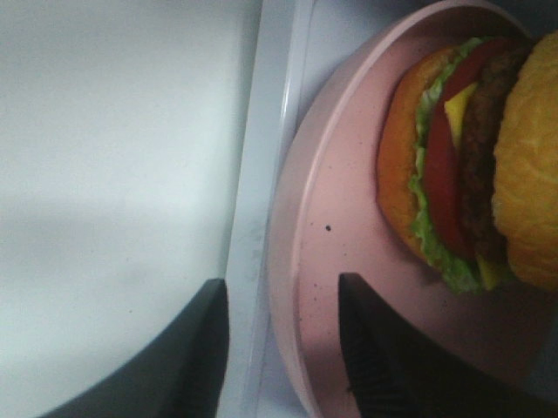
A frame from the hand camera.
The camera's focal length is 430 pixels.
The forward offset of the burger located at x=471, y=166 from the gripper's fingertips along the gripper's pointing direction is 5.5 cm.
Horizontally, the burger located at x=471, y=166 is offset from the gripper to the right.
